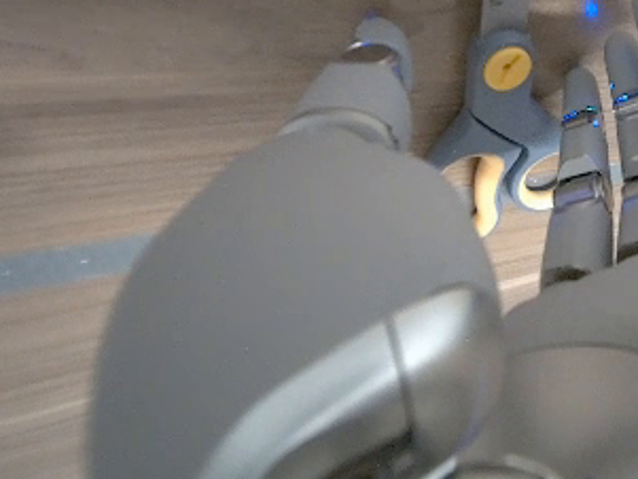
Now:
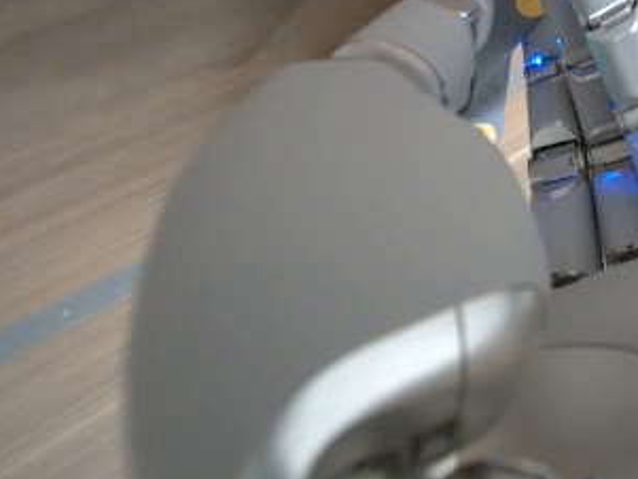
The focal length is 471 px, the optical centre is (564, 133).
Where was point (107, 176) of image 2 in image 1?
[195, 128]
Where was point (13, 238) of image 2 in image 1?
[94, 156]
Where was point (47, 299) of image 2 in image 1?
[77, 239]
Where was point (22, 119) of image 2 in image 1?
[169, 44]
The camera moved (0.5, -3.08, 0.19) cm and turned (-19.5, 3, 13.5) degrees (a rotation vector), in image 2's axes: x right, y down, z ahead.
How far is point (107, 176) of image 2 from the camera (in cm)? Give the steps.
Same point in image 1: (195, 128)
Lens distortion: small
Without the rotation = (195, 128) rotated by (19.5, -3, -13.5) degrees = (131, 58)
Parallax in y = 58 - 176 = -118 px
Pixels from centre = 58 - 133 = -75 px
Depth = (focal length · move down - pixels from centre · move ahead) / parallax = (471 · (-3.08) - (-75) · 0.19) / (-118) = (-1450.68 - (-14.25)) / (-118) = -1436.43 / (-118) = 12.2 cm
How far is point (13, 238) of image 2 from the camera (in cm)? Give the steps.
Same point in image 1: (94, 156)
Lens distortion: small, but non-square pixels can throw off triangulation
Depth ≈ 12.1 cm
